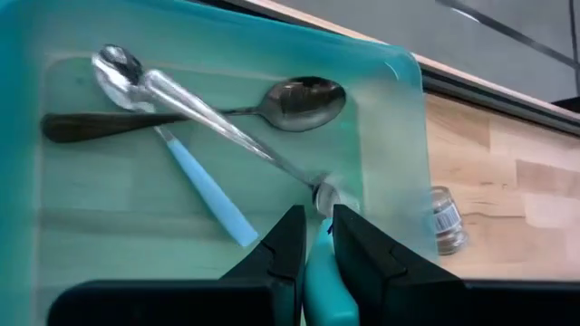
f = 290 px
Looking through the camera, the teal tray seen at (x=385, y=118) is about 284 mm away.
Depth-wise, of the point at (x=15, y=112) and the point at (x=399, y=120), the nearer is the point at (x=15, y=112).
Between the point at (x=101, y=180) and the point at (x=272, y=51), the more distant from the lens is the point at (x=272, y=51).
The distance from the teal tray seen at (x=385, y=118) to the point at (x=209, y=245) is 196 mm.
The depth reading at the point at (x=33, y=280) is 165 mm.
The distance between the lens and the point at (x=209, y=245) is 204 mm.
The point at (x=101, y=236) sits 179 mm from the camera.
